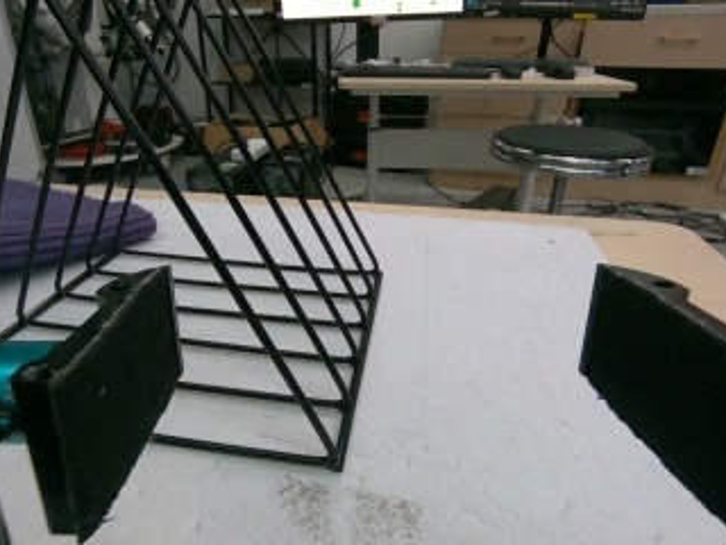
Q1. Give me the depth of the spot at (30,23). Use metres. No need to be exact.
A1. 0.16

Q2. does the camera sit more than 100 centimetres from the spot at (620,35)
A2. yes

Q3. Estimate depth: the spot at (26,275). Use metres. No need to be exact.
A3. 0.24

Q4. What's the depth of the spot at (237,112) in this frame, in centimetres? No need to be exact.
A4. 316

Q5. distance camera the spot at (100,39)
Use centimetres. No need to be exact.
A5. 251

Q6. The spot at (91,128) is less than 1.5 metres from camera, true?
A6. no

